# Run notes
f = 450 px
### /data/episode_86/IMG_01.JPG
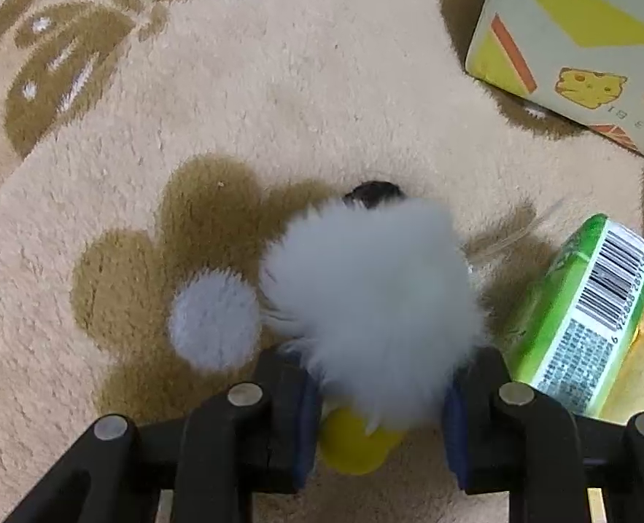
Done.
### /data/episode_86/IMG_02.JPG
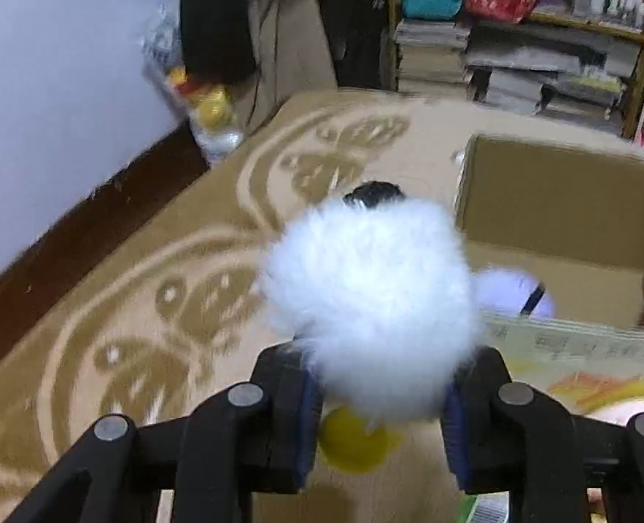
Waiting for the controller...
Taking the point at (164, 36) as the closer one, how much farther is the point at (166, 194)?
roughly 32.4cm

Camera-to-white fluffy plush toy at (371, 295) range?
roughly 8.4cm

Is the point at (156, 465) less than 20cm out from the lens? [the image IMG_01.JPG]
yes

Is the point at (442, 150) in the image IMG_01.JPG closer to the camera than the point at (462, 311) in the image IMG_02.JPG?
no

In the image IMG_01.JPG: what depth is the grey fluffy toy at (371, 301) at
roughly 8.5cm

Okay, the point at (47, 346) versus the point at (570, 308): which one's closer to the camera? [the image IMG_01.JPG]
the point at (570, 308)

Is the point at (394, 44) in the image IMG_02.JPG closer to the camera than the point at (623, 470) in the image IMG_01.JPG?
no

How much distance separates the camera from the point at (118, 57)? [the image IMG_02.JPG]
roughly 101.9cm

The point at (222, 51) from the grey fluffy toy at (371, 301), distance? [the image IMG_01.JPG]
roughly 15.2cm

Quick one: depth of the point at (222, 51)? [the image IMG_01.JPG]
roughly 18.4cm

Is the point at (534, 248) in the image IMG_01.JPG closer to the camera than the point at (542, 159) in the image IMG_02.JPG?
yes

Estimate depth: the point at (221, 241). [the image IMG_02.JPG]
roughly 42.6cm

